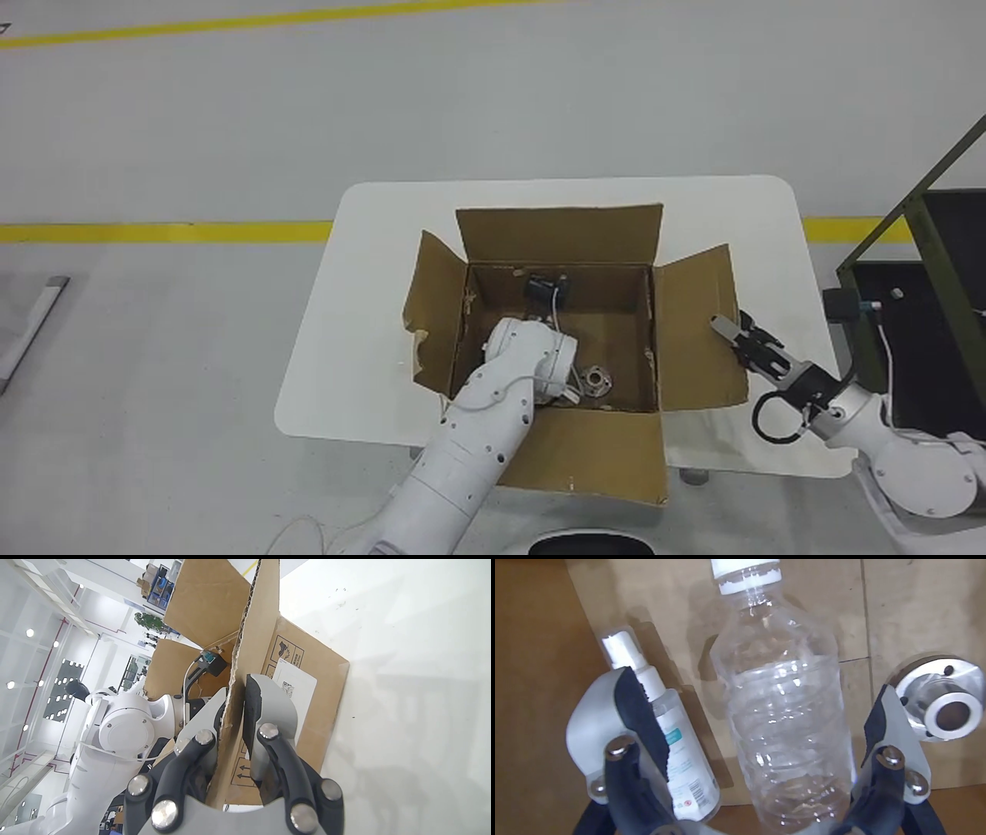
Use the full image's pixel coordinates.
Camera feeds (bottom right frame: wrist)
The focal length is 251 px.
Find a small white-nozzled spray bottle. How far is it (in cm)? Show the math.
Location: (681, 755)
Opposite edges: (624, 631), (704, 818)
Size in the image = √((704 − 624)² + (818 − 631)²) = 203 px
Actual size ≈ 17.6 cm
Depth = focal length × actual size / size in the image = 251 × 17.6 / 203 = 21.8 cm
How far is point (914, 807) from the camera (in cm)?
7.8
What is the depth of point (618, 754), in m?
0.08
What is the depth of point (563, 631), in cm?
19.4
